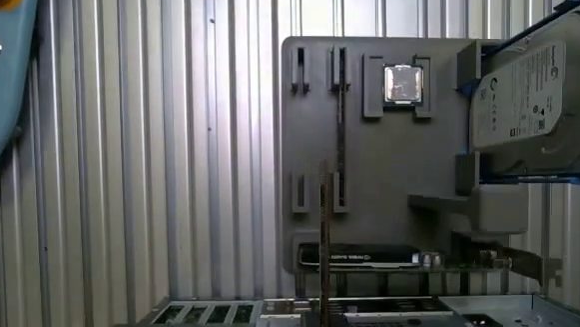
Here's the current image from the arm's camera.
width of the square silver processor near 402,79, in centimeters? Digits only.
3
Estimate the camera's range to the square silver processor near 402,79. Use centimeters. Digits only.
34
